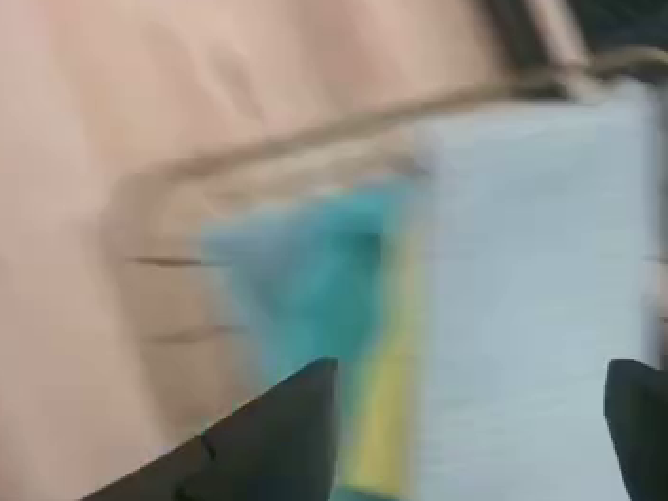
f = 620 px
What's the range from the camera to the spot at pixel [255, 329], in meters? 0.260 meters.
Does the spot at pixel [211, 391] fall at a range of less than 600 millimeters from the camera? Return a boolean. True
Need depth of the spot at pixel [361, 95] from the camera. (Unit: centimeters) 34.3 centimeters.
